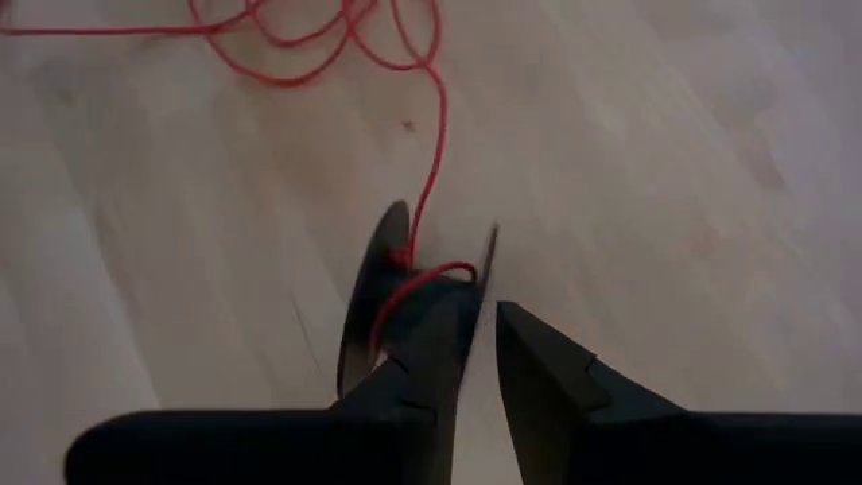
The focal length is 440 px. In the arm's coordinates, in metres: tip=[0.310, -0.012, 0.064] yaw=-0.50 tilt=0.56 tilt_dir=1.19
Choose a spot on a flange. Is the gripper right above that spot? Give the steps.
Flange: at (484, 272)
Spot straight below the gripper: (474, 323)
Gap right in the image ≈ 0.005 m
Gap up in the image ≈ 0.021 m
Image right, in the arm's axes = (cos(yaw), sin(yaw)) = (cos(-0.50), sin(-0.50)) = (0.878, -0.479)
Image up, in the arm's axes = (-sin(yaw), cos(yaw)) = (0.479, 0.878)
Move = gap right × image right + gap up × image up = 0.005 × (0.878, -0.479) + 0.021 × (0.479, 0.878) = (0.014, 0.016) m
Goal = tip + move = (0.310, -0.012) + (0.014, 0.016) = (0.324, 0.004) m
Length of the move = √(0.014² + 0.016²) = 0.021 m
Lined up (within 0.02 m)? 0.021 ≥ 0.02, so no
